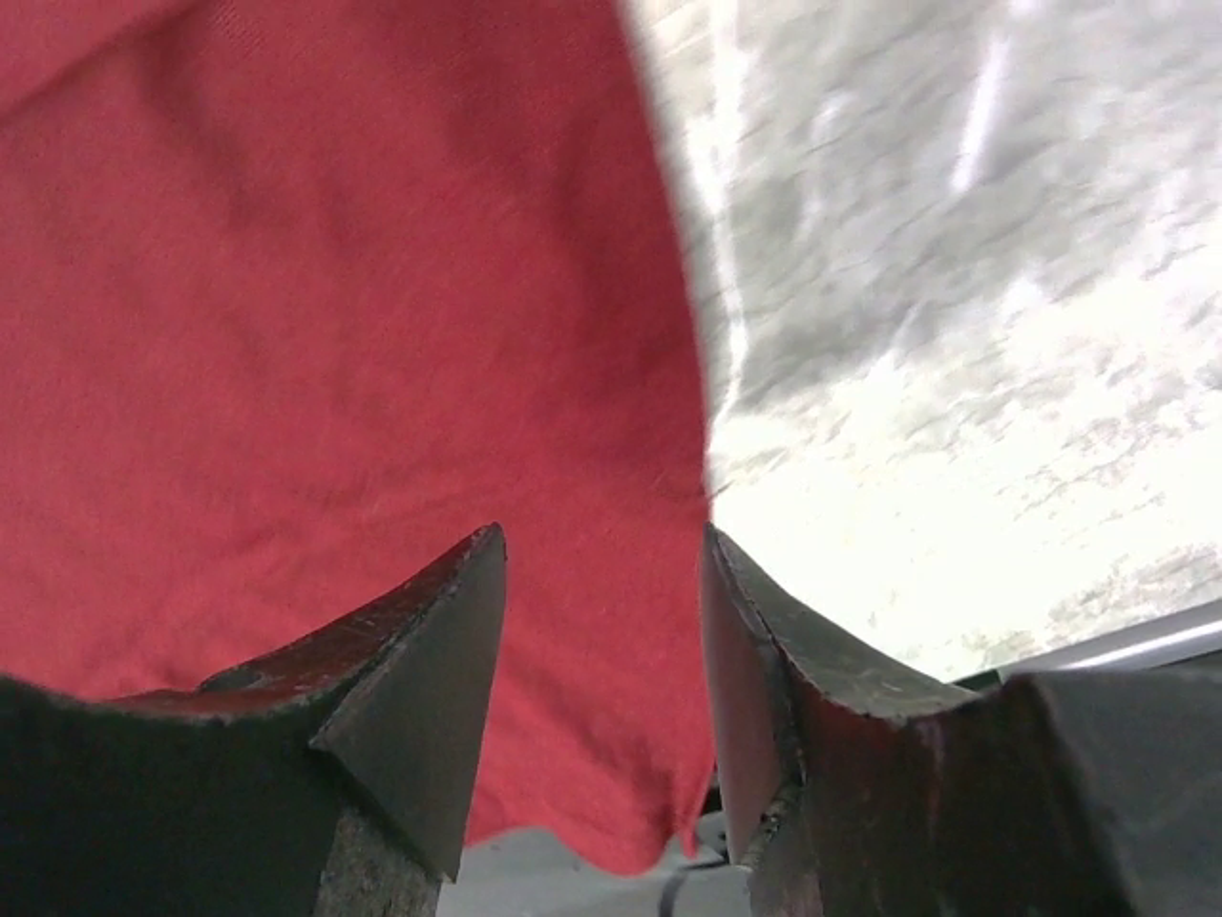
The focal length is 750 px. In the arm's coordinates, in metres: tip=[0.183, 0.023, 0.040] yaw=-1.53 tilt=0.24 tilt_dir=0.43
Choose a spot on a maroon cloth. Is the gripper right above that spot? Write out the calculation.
Maroon cloth: at (340, 285)
Where the gripper would land: (619, 442)
Offset right in the picture ≈ -0.058 m
Offset up in the picture ≈ 0.039 m
Picture right, in the arm's axes = (cos(yaw), sin(yaw)) = (cos(-1.53), sin(-1.53)) = (0.041, -0.999)
Picture up, in the arm's axes = (-sin(yaw), cos(yaw)) = (0.999, 0.041)
Move = offset right · picture right + offset up · picture up = -0.058 · (0.041, -0.999) + 0.039 · (0.999, 0.041) = (0.037, 0.060) m
New position = tip + move = (0.183, 0.023) + (0.037, 0.060) = (0.220, 0.083) m
Length of the move = √(0.037² + 0.060²) = 0.070 m
Lined up (within 0.02 m)? 0.070 ≥ 0.02, so no
